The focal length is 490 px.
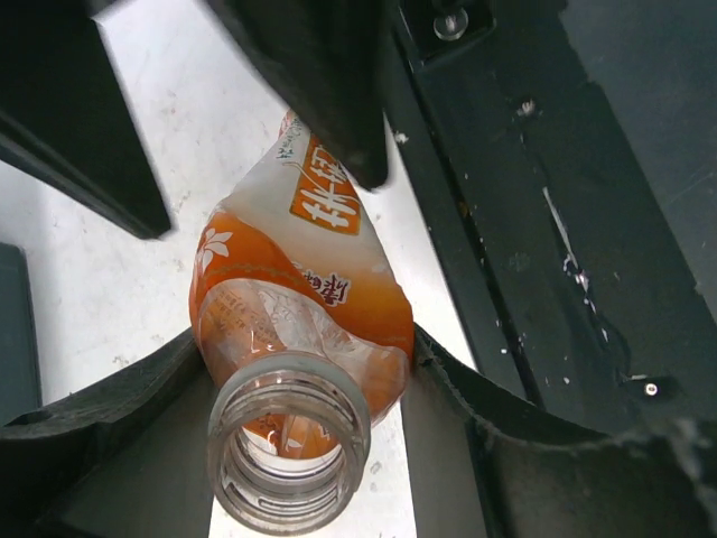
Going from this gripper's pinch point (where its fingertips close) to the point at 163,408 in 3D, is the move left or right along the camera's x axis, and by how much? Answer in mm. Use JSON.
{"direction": "left", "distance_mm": 21}

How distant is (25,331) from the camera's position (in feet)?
1.746

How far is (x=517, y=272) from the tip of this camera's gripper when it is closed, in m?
0.294

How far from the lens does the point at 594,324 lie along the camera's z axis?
1.257 feet

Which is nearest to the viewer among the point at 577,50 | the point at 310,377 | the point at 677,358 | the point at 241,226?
the point at 310,377

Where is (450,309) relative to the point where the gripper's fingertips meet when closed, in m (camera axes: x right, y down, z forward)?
(0.092, 0.016, 0.270)

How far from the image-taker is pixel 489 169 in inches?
16.58

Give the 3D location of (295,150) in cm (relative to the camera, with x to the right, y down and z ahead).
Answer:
(-2.1, -3.9, 15.9)

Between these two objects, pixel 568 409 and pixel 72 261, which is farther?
pixel 72 261

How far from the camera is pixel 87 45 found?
0.515ft

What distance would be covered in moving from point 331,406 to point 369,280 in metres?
0.044

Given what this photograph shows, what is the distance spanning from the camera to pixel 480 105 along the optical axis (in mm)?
430

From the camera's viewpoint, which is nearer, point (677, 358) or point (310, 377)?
point (310, 377)

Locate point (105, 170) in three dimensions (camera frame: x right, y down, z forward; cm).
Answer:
(-8.3, -3.2, 15.4)

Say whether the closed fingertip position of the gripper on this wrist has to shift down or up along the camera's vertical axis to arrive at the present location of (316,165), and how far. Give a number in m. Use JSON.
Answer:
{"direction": "up", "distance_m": 0.052}

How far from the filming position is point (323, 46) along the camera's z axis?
99 mm

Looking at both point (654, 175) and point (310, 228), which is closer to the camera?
point (310, 228)

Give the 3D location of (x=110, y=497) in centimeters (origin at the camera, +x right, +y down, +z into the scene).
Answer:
(-3.5, 3.2, 6.6)

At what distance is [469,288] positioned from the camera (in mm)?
416

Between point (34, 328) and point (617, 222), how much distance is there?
2.017 feet

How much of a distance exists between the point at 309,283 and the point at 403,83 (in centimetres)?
38.7

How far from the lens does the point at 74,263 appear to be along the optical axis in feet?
1.782

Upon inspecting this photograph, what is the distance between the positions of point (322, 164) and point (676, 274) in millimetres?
329

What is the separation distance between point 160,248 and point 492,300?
0.343 m

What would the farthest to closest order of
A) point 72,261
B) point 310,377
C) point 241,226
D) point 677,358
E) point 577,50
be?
point 72,261
point 577,50
point 677,358
point 241,226
point 310,377

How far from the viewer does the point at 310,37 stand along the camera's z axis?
9.6 centimetres

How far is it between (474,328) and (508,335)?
27mm
